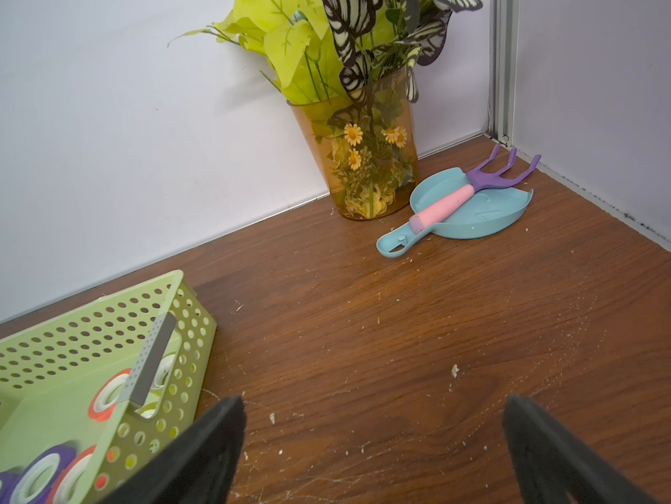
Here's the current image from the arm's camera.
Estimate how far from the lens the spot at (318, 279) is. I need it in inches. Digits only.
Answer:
14.8
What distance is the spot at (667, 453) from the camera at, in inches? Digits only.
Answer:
5.8
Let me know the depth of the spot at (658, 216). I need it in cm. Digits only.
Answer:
28.9
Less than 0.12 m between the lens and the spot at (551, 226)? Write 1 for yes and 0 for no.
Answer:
0
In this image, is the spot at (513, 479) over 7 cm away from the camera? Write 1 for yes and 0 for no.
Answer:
1
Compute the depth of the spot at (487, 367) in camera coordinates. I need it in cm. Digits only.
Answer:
22.1
